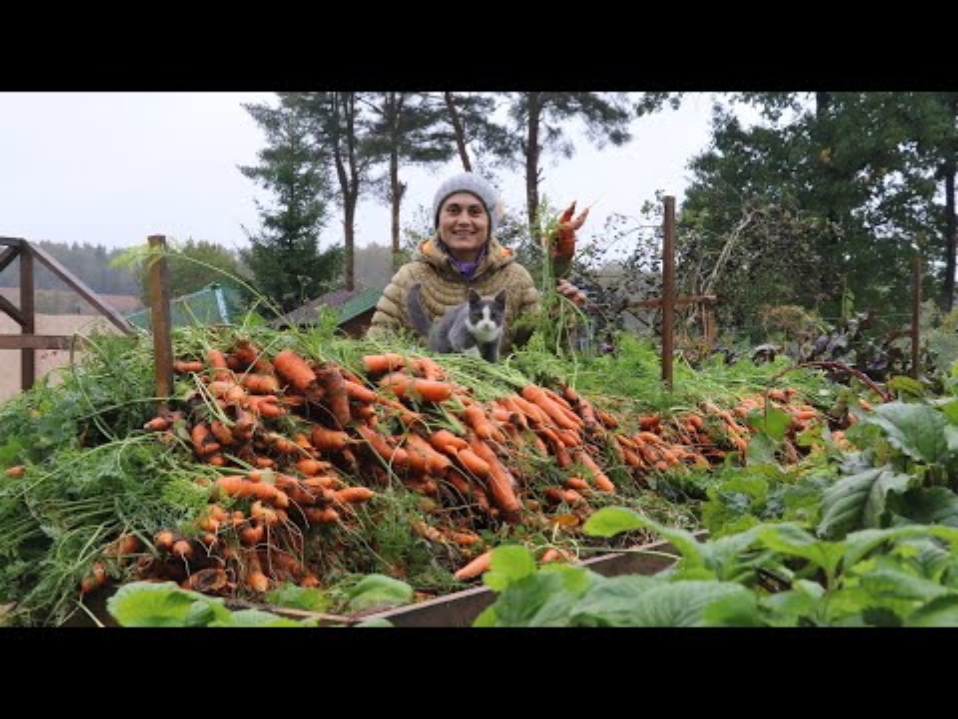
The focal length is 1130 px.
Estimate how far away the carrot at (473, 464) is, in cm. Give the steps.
Opposite edges: (457, 450), (488, 476)
Actual size ≈ 12.0 cm
Size in pixels = √((488 - 457)² + (476 - 450)²) = 40 px
Depth = focal length · actual size / size in pixels = 1130 · 12.0 / 40 = 339.0 cm
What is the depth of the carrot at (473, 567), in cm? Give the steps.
Opposite edges: (454, 578), (492, 552)
Actual size ≈ 11.9 cm
Size in pixels = √((492 - 454)² + (578 - 552)²) = 46 px
Depth = focal length · actual size / size in pixels = 1130 · 11.9 / 46 = 292.3 cm
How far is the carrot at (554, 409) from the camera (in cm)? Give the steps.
Opposite edges: (524, 386), (576, 429)
Actual size ≈ 24.4 cm
Size in pixels = √((576 - 524)² + (429 - 386)²) = 67 px
Depth = focal length · actual size / size in pixels = 1130 · 24.4 / 67 = 411.5 cm
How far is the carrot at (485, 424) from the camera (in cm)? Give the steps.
Opposite edges: (468, 404), (495, 442)
Actual size ≈ 15.1 cm
Size in pixels = √((495 - 468)² + (442 - 404)²) = 47 px
Depth = focal length · actual size / size in pixels = 1130 · 15.1 / 47 = 363.0 cm
